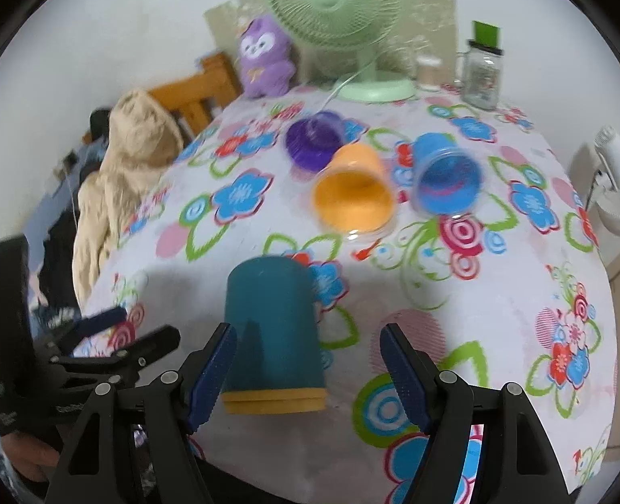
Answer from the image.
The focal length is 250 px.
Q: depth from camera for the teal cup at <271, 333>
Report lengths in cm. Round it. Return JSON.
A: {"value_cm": 14}
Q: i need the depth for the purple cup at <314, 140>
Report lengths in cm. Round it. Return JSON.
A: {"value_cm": 31}
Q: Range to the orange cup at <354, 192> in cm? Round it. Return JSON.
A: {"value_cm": 25}
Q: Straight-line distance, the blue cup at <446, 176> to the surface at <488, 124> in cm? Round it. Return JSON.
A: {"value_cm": 23}
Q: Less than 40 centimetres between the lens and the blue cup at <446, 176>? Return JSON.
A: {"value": true}
